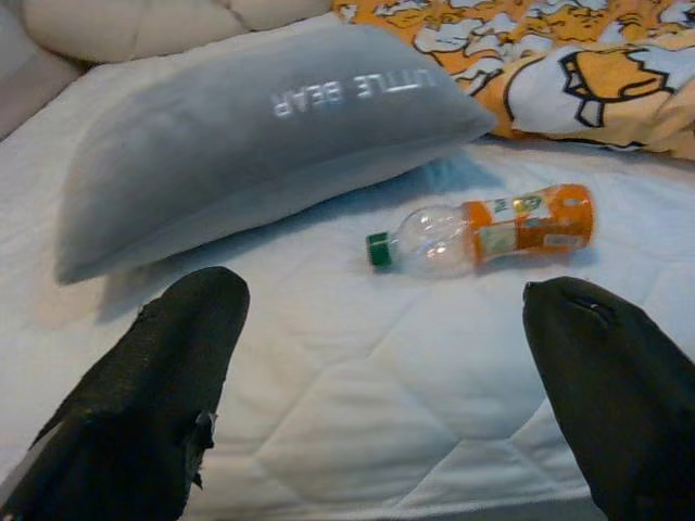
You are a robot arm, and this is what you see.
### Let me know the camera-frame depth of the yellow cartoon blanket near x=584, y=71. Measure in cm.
45.0 centimetres.

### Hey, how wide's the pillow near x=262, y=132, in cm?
16.0 centimetres.

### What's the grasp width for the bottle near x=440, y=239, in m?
0.050 metres.

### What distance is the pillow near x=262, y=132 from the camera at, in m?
0.381 metres.

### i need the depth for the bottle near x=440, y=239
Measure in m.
0.374 metres.

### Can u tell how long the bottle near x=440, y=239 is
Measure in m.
0.179 metres.

